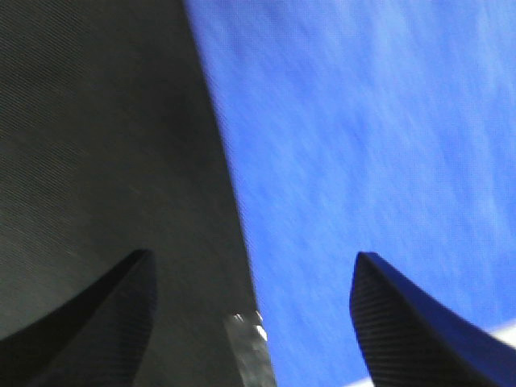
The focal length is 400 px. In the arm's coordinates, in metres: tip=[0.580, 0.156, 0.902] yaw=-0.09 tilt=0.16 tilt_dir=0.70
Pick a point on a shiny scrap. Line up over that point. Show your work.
Shiny scrap: at (246, 347)
Spot straight below the gripper: (225, 162)
Gap right in the image ≈ 0.018 m
Gap up in the image ≈ -0.153 m
Image right, in the arm's axes = (cos(yaw), sin(yaw)) = (cos(-0.09), sin(-0.09)) = (0.996, -0.090)
Image up, in the arm's axes = (-sin(yaw), cos(yaw)) = (0.090, 0.996)
Move = gap right * image right + gap up * image up = 0.018 * (0.996, -0.090) + (-0.153) * (0.090, 0.996) = (0.004, -0.154) m
Goal = tip + move = (0.580, 0.156) + (0.004, -0.154) = (0.584, 0.002) m
Length of the move = sqrt(0.004^2 + (-0.154)^2) = 0.154 m
Lined up already (within 0.02 m)? 0.154 >= 0.02, so no
